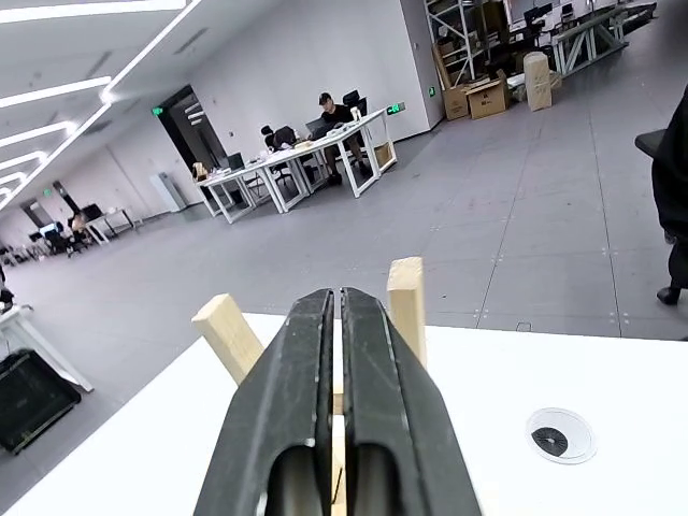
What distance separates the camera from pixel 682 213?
0.825m

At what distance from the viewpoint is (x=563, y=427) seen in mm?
278

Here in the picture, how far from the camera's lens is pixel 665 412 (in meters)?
0.259

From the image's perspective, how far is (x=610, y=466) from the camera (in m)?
0.245

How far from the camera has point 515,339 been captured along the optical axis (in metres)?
0.374

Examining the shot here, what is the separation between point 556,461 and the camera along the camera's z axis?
0.856 feet

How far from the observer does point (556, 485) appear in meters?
0.247

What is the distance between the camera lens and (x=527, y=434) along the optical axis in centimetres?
28.4

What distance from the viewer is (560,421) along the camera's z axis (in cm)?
28.3
